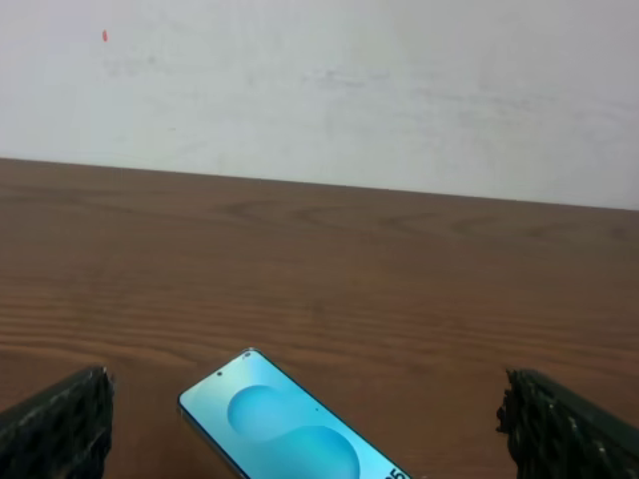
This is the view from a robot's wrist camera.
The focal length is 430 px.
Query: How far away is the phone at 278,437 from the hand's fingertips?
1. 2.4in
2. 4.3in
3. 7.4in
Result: 3.
